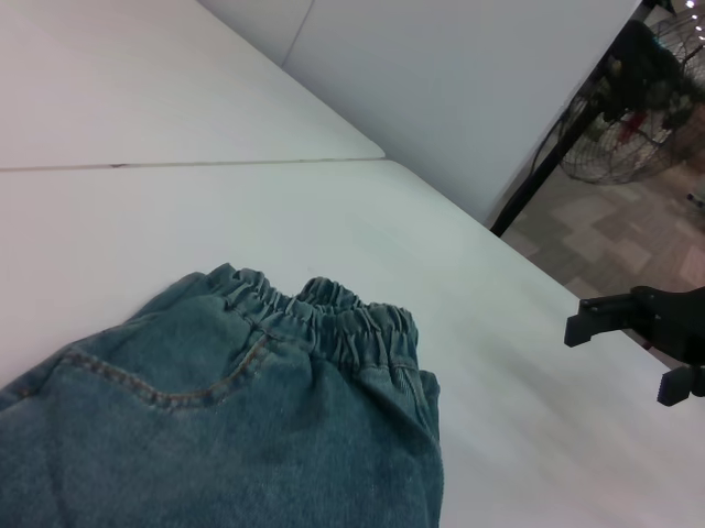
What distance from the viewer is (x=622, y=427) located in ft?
1.915

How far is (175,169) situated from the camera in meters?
0.552

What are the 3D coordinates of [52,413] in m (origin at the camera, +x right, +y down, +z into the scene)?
(-0.128, 0.064, 0.297)

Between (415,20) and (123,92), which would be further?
(415,20)

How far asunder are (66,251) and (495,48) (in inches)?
24.88

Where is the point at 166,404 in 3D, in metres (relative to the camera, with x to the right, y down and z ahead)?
(-0.087, 0.067, 0.328)

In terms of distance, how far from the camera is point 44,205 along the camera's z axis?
1.384 feet

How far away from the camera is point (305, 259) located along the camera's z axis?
540mm

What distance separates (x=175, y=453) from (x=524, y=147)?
2.230ft

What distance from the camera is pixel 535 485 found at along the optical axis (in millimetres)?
445

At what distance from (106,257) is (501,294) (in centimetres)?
42.2

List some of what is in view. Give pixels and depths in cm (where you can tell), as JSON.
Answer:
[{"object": "shorts", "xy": [221, 430], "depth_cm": 33.3}, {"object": "fan", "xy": [617, 136]}]

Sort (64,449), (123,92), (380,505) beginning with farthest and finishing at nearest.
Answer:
(123,92)
(380,505)
(64,449)

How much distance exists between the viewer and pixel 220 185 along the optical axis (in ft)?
1.875

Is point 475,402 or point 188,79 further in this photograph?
point 188,79

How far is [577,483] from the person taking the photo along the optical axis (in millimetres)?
473

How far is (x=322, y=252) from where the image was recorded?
0.564 metres

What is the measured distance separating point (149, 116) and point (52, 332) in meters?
0.325
